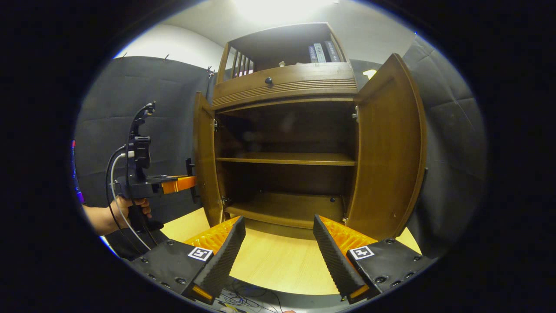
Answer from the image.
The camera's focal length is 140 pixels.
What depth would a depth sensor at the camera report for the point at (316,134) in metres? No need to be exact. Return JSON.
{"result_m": 0.71}

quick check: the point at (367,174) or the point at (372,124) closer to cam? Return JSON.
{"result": "point at (372,124)"}

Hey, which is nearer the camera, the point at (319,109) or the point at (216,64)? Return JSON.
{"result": "point at (319,109)"}

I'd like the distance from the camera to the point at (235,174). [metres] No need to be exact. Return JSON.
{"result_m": 0.69}

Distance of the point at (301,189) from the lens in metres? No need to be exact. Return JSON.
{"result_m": 0.83}

